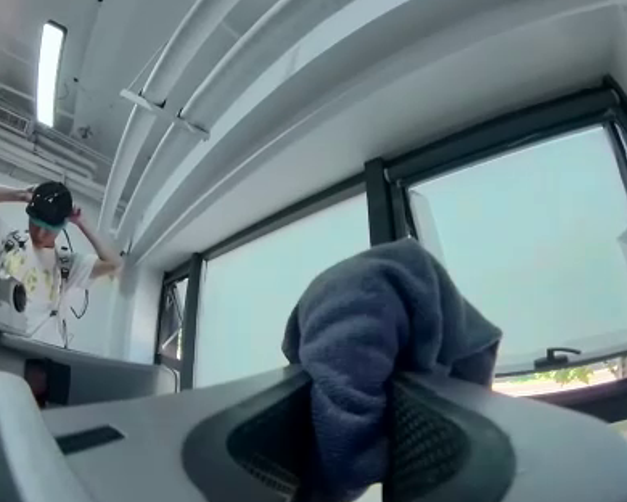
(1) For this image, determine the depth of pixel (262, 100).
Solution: 0.869 metres
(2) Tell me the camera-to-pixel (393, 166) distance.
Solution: 0.818 metres
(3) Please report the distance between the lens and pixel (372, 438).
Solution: 0.084 metres
